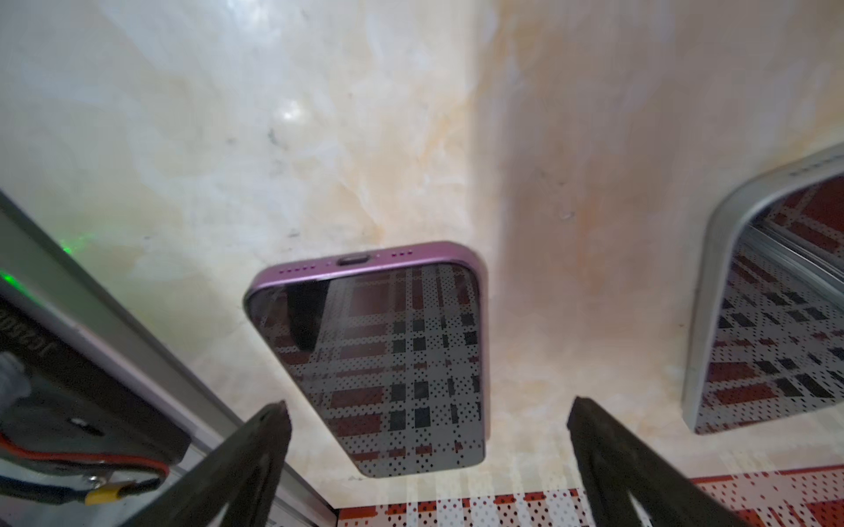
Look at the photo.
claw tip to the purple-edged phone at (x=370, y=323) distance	3.6 cm
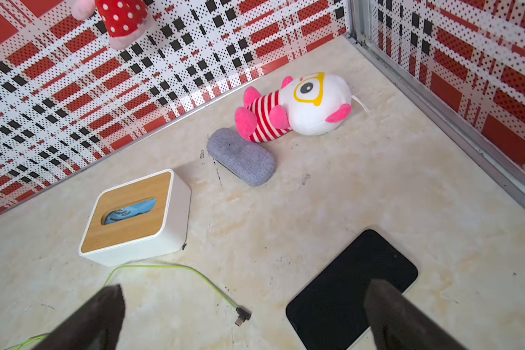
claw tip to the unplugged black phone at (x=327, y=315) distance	24.4 cm
